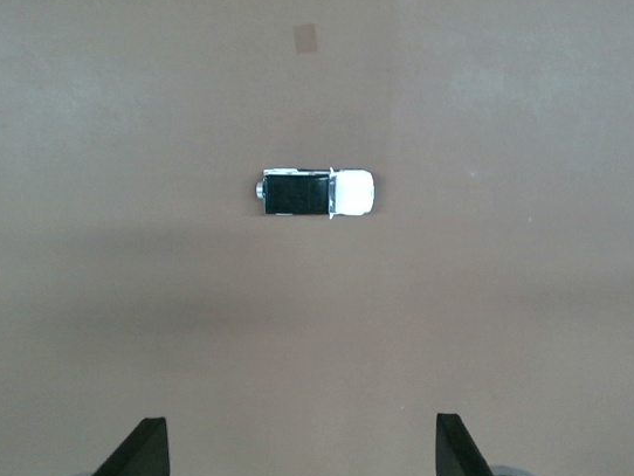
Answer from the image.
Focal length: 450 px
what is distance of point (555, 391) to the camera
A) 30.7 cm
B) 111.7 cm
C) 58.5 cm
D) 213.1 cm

C)

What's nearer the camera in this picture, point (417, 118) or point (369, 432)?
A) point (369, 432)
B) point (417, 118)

B)

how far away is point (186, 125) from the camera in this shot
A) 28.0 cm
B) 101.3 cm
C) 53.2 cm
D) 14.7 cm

C)

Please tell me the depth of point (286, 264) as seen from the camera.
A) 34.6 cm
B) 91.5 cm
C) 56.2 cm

C)

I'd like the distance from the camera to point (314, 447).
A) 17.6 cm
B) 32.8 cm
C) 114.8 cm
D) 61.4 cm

D)

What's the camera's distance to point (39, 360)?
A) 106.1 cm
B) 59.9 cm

B)

